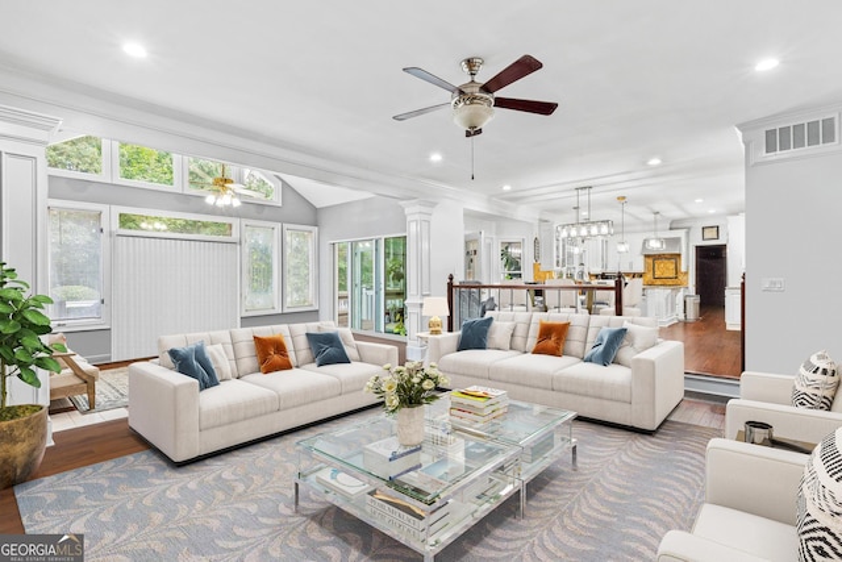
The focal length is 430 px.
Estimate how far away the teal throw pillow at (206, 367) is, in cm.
343.7
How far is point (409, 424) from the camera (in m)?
2.439
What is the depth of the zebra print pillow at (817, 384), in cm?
217.6
